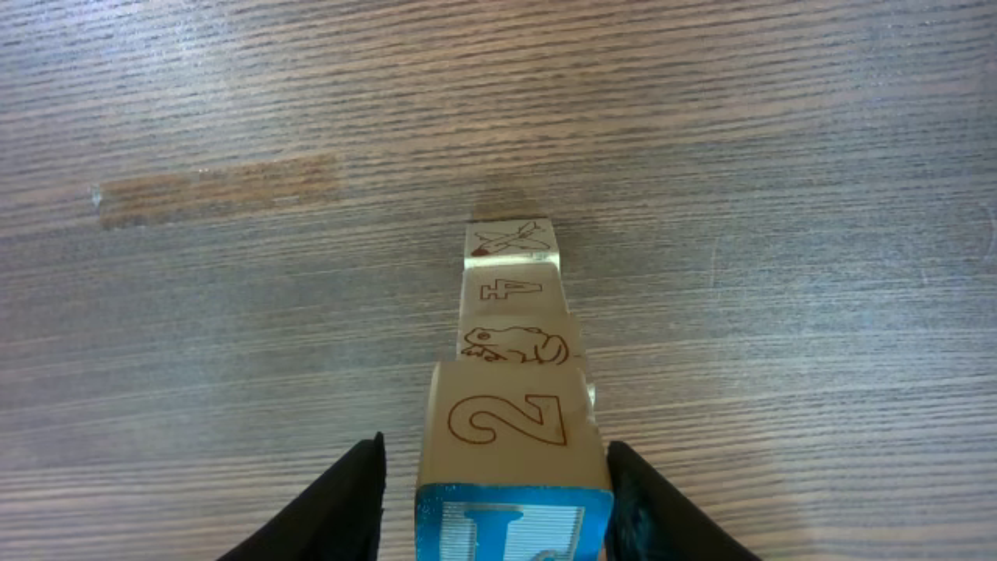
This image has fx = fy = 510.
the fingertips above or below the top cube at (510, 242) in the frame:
below
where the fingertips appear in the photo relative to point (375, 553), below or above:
above
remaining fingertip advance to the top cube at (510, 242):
8.6 cm
